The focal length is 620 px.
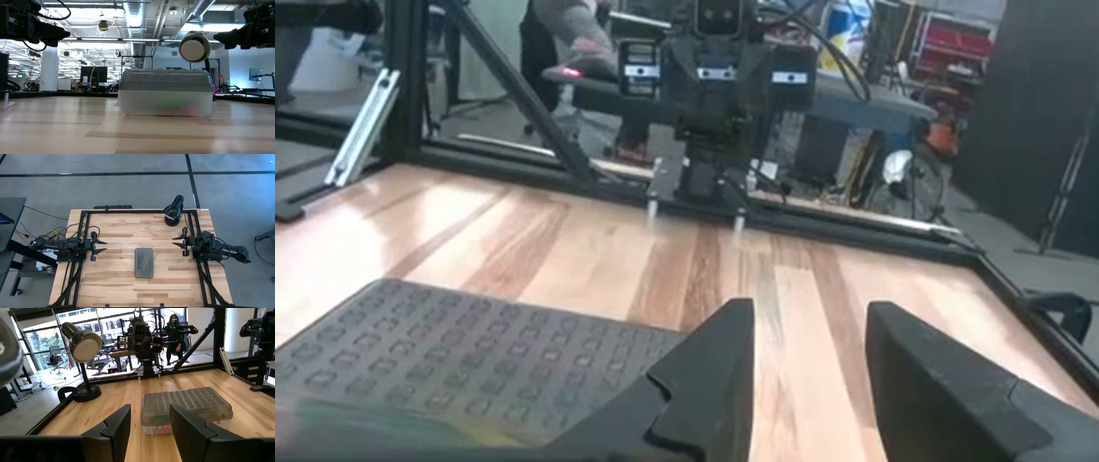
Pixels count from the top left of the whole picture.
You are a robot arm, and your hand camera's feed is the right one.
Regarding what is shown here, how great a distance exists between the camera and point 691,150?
0.75m

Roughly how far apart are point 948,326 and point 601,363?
402mm

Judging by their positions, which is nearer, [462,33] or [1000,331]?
[1000,331]

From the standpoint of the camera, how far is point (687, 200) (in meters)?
0.76

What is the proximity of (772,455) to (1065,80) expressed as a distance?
414.4cm

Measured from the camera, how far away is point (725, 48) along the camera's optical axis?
578 mm

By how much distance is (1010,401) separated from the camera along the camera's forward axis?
6.5 centimetres

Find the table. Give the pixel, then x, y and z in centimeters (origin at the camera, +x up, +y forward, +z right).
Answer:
(801, 305), at (-7.1, 58.5, 11.0)

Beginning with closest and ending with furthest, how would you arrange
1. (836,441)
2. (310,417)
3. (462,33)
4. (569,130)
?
1. (310,417)
2. (836,441)
3. (462,33)
4. (569,130)

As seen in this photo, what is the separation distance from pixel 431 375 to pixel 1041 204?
420.2 cm

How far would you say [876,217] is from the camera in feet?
2.76

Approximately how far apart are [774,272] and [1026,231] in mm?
3879

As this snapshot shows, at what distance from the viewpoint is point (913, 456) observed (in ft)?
0.27

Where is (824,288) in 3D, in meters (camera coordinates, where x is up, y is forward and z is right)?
(-0.059, 0.632, 0.143)

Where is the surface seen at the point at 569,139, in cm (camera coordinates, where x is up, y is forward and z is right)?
(11.3, 77.8, -14.2)

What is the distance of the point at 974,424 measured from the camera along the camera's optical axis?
63 mm

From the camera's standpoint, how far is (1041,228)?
12.227 ft

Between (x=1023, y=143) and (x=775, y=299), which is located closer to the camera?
(x=775, y=299)
